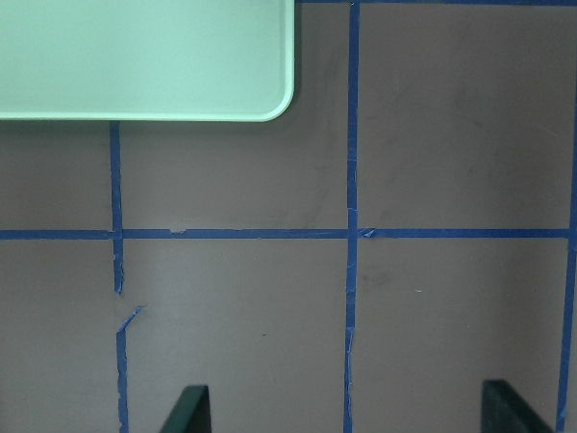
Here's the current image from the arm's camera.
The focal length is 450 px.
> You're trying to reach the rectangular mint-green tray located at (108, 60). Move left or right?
left
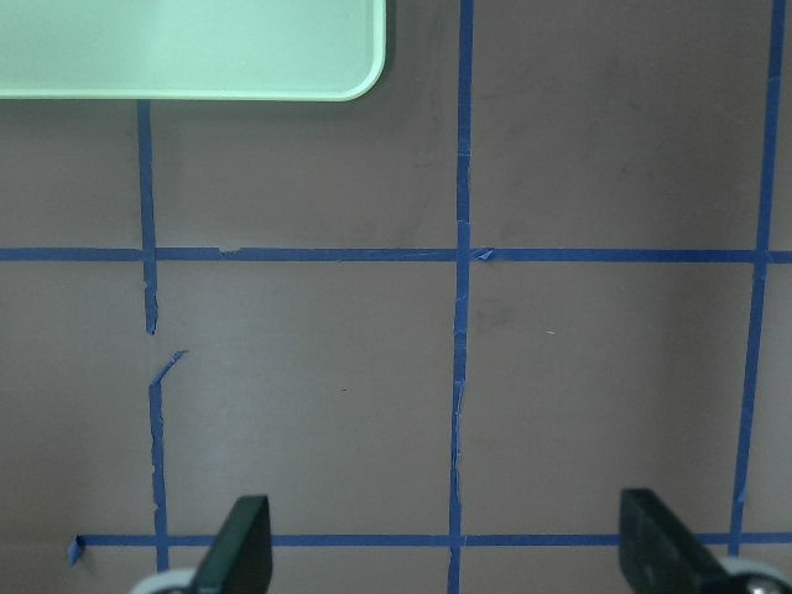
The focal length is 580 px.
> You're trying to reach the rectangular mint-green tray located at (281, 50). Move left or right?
left
